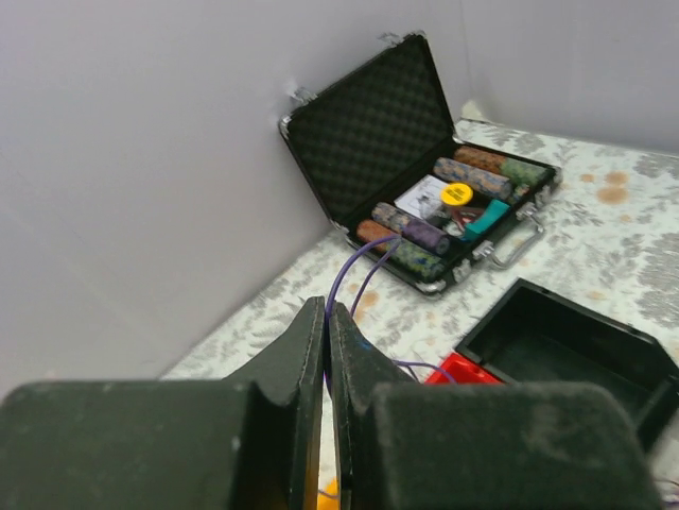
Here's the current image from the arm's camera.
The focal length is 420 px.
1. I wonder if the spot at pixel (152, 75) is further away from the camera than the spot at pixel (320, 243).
no
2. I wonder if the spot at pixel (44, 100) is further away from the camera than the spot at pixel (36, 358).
no
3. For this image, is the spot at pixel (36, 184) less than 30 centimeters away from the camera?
no
